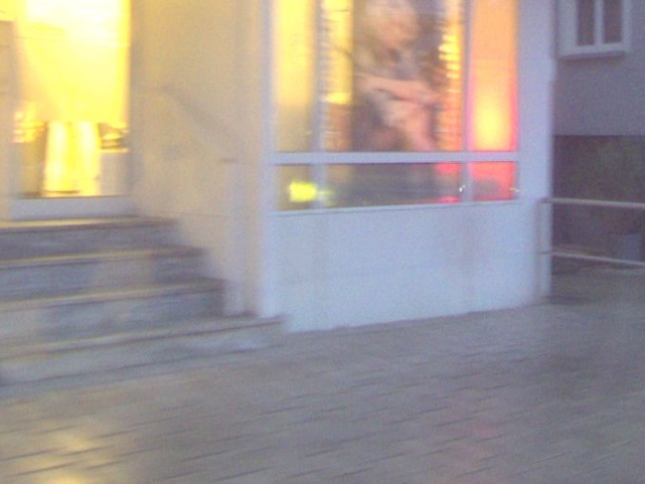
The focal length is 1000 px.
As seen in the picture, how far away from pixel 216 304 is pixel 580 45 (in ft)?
32.5

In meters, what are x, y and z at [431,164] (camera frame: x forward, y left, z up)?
(7.64, -0.83, 0.57)

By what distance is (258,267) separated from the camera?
259 inches

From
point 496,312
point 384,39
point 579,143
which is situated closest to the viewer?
point 384,39

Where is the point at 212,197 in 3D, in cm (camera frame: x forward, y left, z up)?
(675, 74, 29)

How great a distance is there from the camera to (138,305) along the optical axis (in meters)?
6.19

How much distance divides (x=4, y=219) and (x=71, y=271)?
861 mm

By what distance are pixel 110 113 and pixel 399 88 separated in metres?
2.13

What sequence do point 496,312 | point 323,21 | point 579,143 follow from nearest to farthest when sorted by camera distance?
point 323,21
point 496,312
point 579,143

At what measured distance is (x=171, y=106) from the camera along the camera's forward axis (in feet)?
22.6

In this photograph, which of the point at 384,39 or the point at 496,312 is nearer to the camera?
the point at 384,39

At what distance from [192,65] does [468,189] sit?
2.41 metres

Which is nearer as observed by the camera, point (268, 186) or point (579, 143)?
point (268, 186)

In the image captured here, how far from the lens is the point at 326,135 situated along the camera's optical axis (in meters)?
6.93

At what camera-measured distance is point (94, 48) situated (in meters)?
7.00

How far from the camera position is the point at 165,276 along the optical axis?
662 cm

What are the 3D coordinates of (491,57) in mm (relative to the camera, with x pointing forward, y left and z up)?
(8364, -1436, 1504)

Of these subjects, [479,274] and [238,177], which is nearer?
[238,177]

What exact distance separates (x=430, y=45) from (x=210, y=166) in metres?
2.82

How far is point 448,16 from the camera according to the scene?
8741mm

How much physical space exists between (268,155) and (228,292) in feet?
2.99

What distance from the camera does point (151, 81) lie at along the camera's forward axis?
6.98 m

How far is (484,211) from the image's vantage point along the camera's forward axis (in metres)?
7.91
